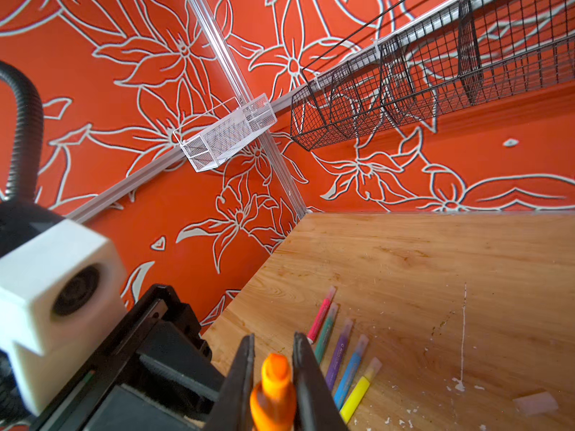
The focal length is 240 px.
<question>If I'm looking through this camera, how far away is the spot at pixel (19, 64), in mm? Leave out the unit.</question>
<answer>457</answer>
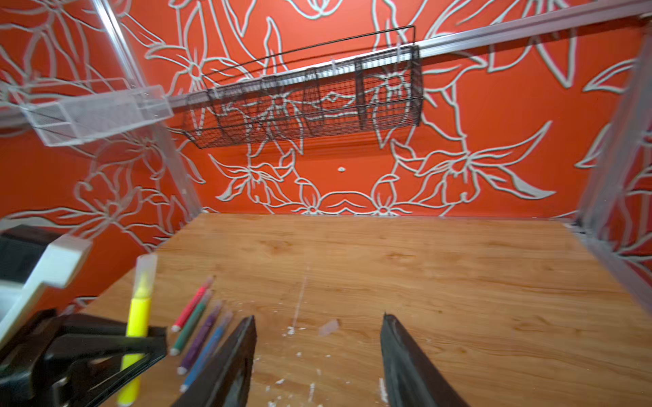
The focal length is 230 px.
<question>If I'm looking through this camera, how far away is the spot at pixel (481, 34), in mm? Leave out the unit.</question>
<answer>439</answer>
